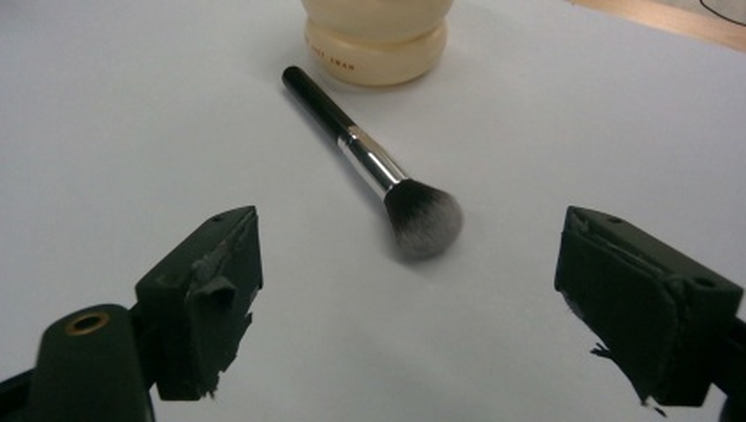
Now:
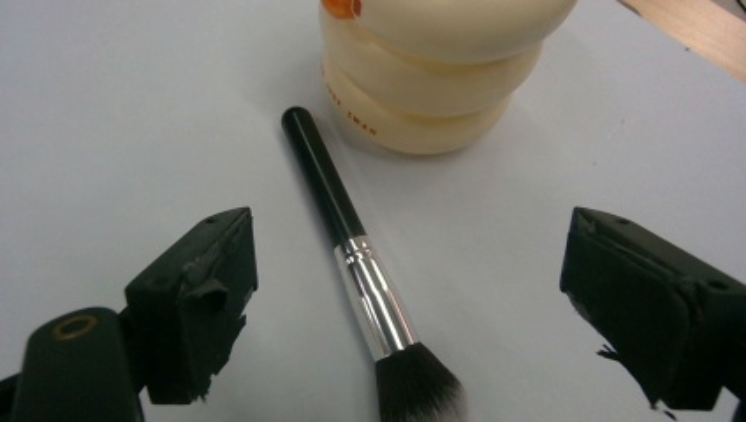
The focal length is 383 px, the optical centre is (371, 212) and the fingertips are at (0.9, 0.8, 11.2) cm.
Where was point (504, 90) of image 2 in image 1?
[443, 7]
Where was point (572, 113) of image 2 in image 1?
[498, 48]
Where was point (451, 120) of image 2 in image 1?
[412, 42]
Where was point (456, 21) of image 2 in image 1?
out of view
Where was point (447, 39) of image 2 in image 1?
out of view
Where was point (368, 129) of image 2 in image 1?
[347, 66]
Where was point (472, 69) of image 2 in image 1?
out of view
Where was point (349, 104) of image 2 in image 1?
[330, 52]
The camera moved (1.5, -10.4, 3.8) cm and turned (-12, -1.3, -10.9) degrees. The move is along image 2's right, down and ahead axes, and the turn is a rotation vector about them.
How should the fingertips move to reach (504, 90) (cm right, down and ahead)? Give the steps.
Same point in image 1: (443, 7)
Lens distortion: small
Corrected for the turn = (443, 7) rotated by (12, 1.3, 10.9) degrees = (515, -90)
Shift in y = -90 - 90 = -180 px
Pixels from centre = -90 - 212 = -302 px
Depth = (focal length * move down - pixels from centre * move ahead) / shift = (383 * (-10.4) - (-302) * 3.8) / (-180) = (-3983.2 - (-1147.6)) / (-180) = -2835.6 / (-180) = 15.8 cm
Right of the camera = (x - centre x) * depth / focal length = (504 - 371) * 15.8 / 383 = 5.5 cm
Down from the camera = (y - centre y) * depth / focal length = (90 - 212) * 15.8 / 383 = -5.0 cm
Offset = (right, down, depth) - fingertips = (5.5, -5.0, 15.8) - (0.9, 0.8, 11.2) = (4.6, -5.8, 4.6) cm
Would the fingertips close on that exact spot? no
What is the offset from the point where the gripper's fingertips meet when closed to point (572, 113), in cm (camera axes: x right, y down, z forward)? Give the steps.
Same point in image 1: (498, 48)
Lens distortion: small
Corrected for the turn = (498, 48) rotated by (12, 1.3, 10.9) degrees = (564, -26)
Shift in y = -26 - 113 = -139 px
Pixels from centre = -26 - 212 = -238 px
Depth = (focal length * move down - pixels from centre * move ahead) / shift = (383 * (-10.4) - (-238) * 3.8) / (-139) = (-3983.2 - (-904.4)) / (-139) = -3078.8 / (-139) = 22.1 cm
Right of the camera ≈ 11.7 cm
Down from the camera ≈ -5.8 cm
Offset = (right, down, depth) - fingertips = (11.7, -5.8, 22.1) - (0.9, 0.8, 11.2) = (10.8, -6.6, 10.9) cm
Would the fingertips close on that exact spot? no
